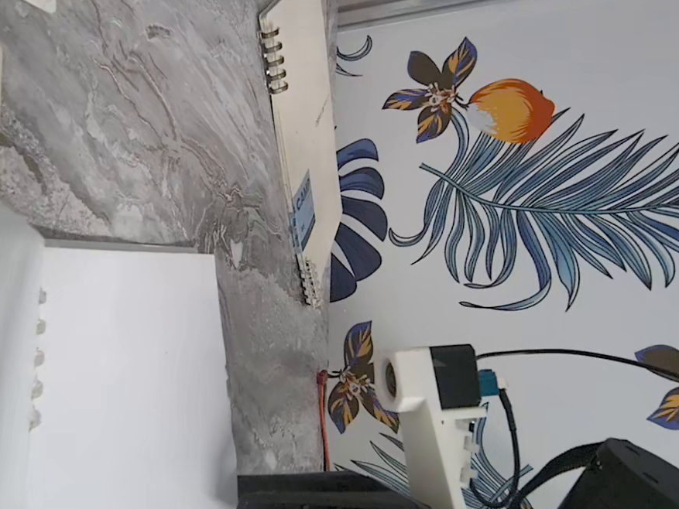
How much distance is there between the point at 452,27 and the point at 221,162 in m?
0.487

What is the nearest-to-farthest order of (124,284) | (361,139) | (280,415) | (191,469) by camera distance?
(124,284) < (191,469) < (280,415) < (361,139)

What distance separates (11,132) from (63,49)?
4.3 centimetres

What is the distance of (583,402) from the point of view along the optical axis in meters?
0.642

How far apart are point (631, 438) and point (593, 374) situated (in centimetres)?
6.8

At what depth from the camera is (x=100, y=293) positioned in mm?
198

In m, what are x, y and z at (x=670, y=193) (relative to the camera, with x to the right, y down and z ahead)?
(0.331, -0.058, 0.647)

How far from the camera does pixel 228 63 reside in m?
0.335

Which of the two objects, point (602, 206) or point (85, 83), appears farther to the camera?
point (602, 206)

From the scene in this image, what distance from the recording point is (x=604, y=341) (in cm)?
64.4

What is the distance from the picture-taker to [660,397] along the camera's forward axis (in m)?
0.628

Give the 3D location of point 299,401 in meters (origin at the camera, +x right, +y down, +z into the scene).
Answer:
(-0.043, 0.135, 0.508)

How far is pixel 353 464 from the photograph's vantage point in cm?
68.3

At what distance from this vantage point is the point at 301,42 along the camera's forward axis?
0.473m

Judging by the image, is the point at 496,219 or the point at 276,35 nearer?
the point at 276,35

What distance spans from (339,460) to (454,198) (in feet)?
1.127

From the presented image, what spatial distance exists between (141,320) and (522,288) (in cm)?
52.7

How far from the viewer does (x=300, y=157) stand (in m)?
0.483

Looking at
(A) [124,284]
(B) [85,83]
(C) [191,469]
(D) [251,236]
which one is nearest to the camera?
(B) [85,83]

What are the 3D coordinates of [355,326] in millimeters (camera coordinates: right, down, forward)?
(14, 89, 702)

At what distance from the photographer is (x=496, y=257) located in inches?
26.61

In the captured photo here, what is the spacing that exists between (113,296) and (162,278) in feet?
0.142

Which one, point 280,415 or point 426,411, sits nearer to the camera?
point 426,411
